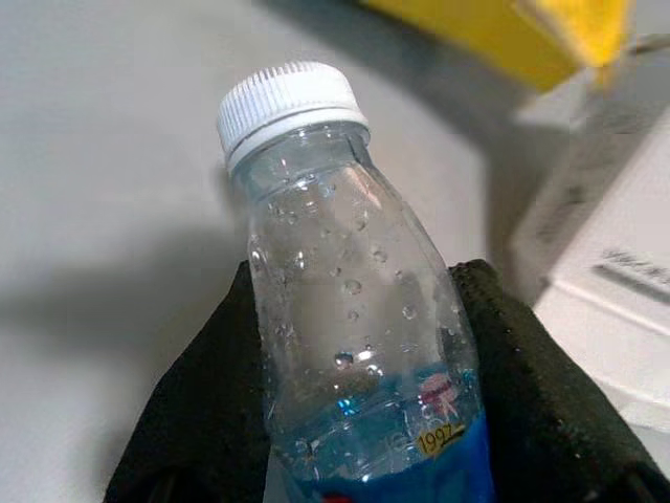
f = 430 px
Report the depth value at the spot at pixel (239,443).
60 mm.
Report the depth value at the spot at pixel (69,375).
92 mm.
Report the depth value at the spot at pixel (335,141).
82 mm.
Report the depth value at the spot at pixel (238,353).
69 mm.
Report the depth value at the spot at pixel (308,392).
69 mm.
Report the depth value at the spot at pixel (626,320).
104 mm.
